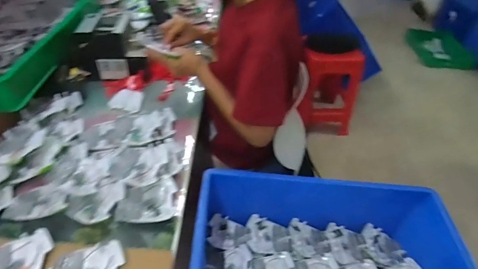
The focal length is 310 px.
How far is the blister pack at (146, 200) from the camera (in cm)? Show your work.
Edges: (114, 213), (177, 195)
Actual span ≈ 12.4 cm
Apparent span = √((177 - 114)² + (213 - 195)²) = 66 px
Distance from the camera = focal length × actual span / apparent span = 310 × 12.4 / 66 = 58.2 cm
